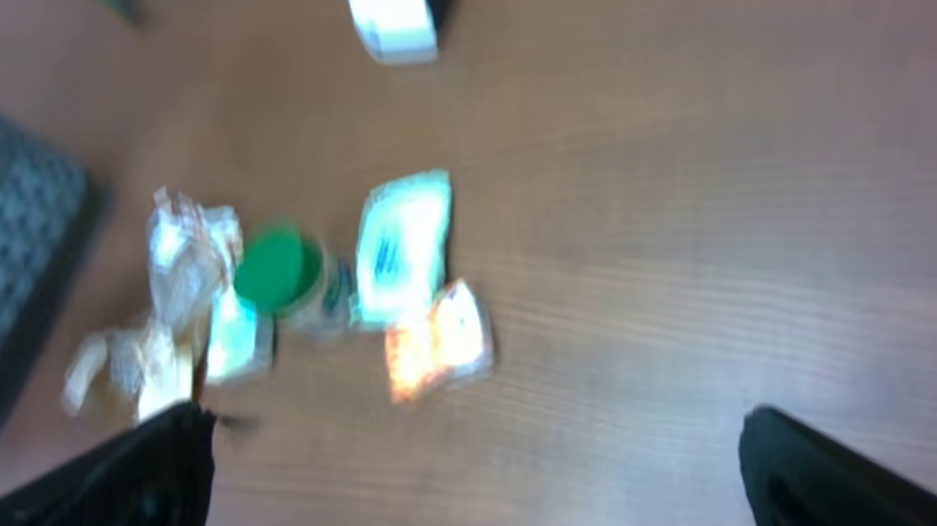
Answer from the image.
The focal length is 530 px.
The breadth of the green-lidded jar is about 8.5 centimeters.
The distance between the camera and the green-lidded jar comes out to 37.0 centimeters.
